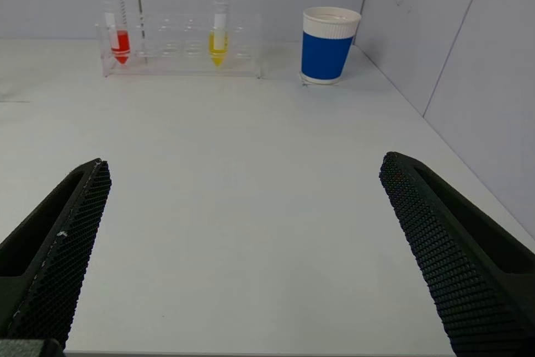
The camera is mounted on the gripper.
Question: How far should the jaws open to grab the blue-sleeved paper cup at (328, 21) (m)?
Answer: 0.063 metres

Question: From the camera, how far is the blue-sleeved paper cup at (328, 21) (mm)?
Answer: 459 millimetres

